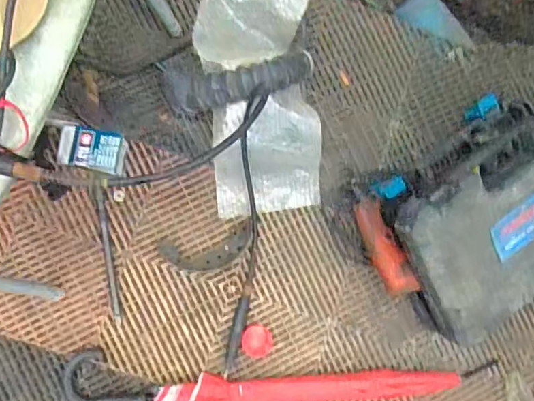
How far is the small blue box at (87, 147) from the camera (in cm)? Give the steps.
Edge pixels: (58, 143), (125, 156)
Physical size: about 11.9 cm
Apparent size = sqrt((125 - 58)^2 + (156 - 143)^2) = 68 px
Focal length: about 500 px
Distance = focal length * physical size / apparent size = 500 * 11.9 / 68 = 87.5 cm
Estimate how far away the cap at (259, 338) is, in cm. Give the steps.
Edge pixels: (256, 323), (256, 358)
Physical size: about 6.4 cm
Apparent size = 358 - 323 = 35 px
Distance = focal length * physical size / apparent size = 500 * 6.4 / 35 = 91.4 cm
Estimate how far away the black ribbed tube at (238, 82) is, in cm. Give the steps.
Edge pixels: (163, 92), (312, 74)
Physical size: about 24.2 cm
Apparent size = sqrt((312 - 163)^2 + (92 - 74)^2) = 150 px
Distance = focal length * physical size / apparent size = 500 * 24.2 / 150 = 80.7 cm
